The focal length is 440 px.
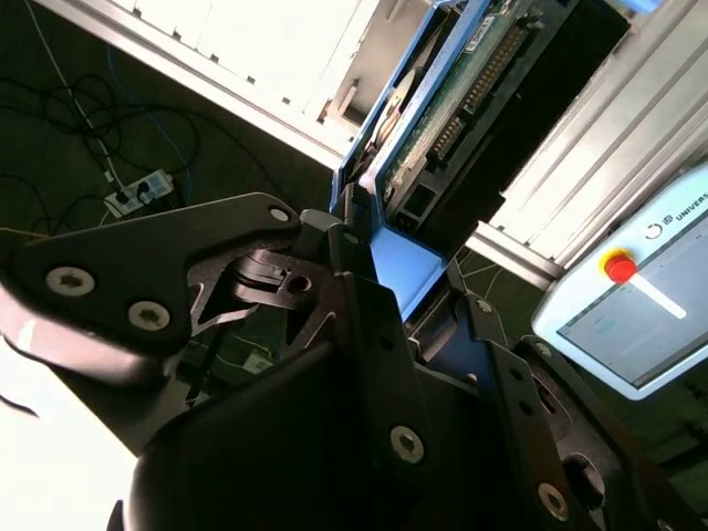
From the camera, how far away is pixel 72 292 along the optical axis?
65 mm

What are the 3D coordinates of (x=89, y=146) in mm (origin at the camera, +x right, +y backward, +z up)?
(-804, -1323, 356)

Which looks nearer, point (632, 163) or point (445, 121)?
point (445, 121)

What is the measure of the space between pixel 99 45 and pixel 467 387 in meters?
1.456

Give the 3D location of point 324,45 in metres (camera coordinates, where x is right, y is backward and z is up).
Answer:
(-0.027, -0.422, 0.211)

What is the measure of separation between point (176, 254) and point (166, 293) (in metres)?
0.011

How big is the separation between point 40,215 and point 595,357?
161.9 centimetres

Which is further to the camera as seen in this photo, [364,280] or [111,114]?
[111,114]

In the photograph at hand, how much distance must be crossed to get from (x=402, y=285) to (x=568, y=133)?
407 mm

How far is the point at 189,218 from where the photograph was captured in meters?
0.092

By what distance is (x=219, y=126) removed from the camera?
1.289 meters

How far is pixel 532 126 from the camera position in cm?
11.7

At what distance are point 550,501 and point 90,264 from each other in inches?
3.34

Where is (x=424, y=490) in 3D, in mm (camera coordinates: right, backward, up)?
(10, -62, -32)

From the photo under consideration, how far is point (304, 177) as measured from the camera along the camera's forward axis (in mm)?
1358

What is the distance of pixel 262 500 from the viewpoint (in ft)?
0.186

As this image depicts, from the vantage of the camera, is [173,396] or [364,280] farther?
[364,280]

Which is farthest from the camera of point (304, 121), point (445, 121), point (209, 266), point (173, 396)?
point (304, 121)

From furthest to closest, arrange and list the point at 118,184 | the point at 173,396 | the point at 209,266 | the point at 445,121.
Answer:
the point at 118,184, the point at 445,121, the point at 209,266, the point at 173,396

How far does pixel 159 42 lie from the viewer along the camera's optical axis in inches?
16.62

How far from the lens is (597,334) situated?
0.539 m

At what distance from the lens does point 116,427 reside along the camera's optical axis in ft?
0.201

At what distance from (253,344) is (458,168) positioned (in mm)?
1611
